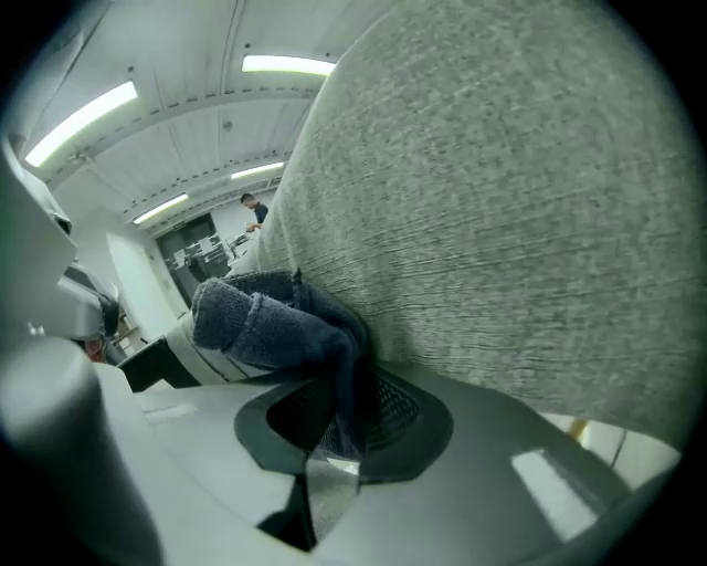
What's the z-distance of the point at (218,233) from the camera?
That's 4.06 m.

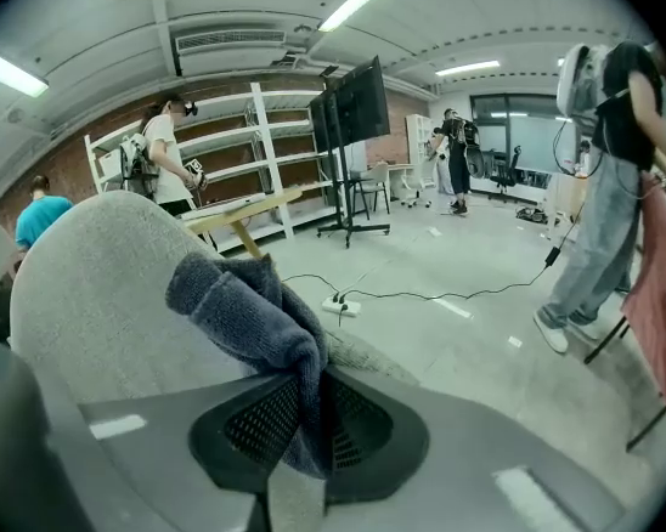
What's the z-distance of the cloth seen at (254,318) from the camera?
That's 0.08 m.

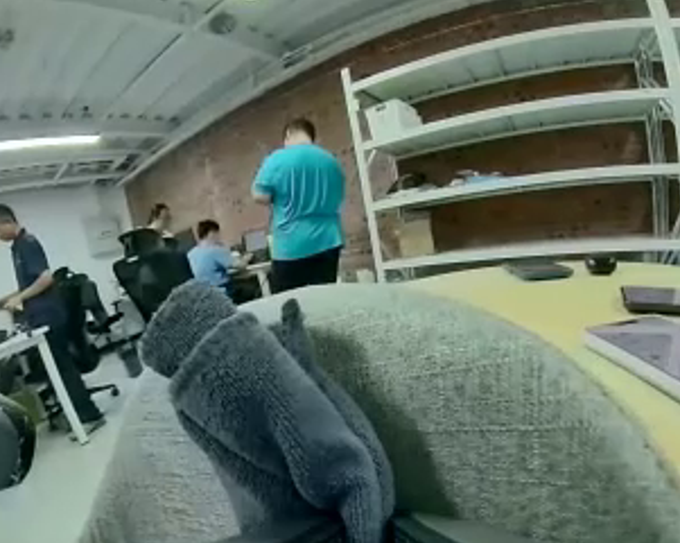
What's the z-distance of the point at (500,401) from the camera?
That's 0.08 m.

